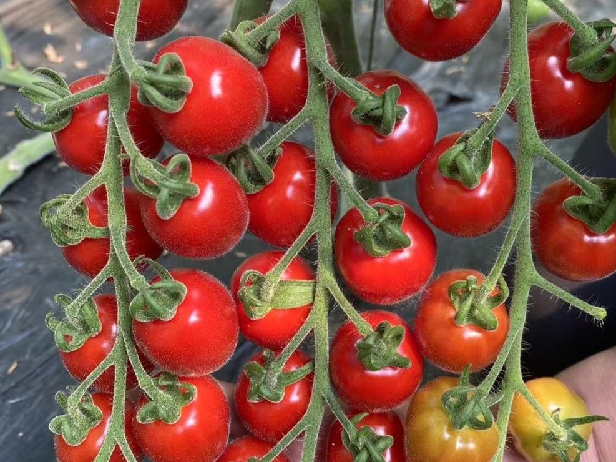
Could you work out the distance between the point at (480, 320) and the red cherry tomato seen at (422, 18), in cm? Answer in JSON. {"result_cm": 8.2}
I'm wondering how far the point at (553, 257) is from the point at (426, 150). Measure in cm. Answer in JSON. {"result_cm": 4.8}
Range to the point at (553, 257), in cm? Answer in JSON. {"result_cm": 31.7}
